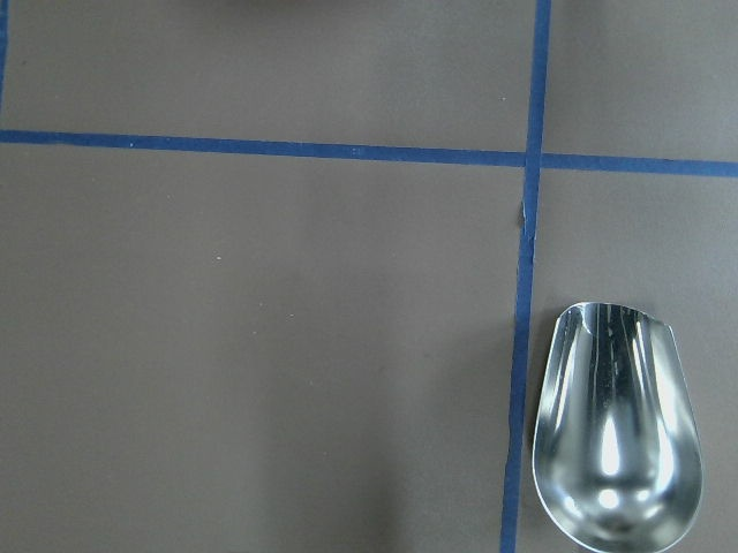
Need depth of the spot at pixel column 535, row 192 from the camera. Reply in plain English.
That's 36.0 centimetres.
How far does the camera sit from the spot at pixel column 373, row 489? Reply in plain English.
Around 36.2 centimetres.
How far from the camera would you say the spot at pixel column 632, row 509 is? Reply in plain English.
The spot at pixel column 632, row 509 sits about 31.9 centimetres away.
Work out how far the spot at pixel column 230, row 365 is from the spot at pixel column 234, row 83. Reply in plain English.
Around 20.2 centimetres, point to point.
Estimate the distance between the camera and the spot at pixel column 599, row 44. Reply in plain English.
The depth is 36.0 centimetres.
depth from camera for the spot at pixel column 230, row 365
Reply in plain English.
Depth: 37.5 centimetres.
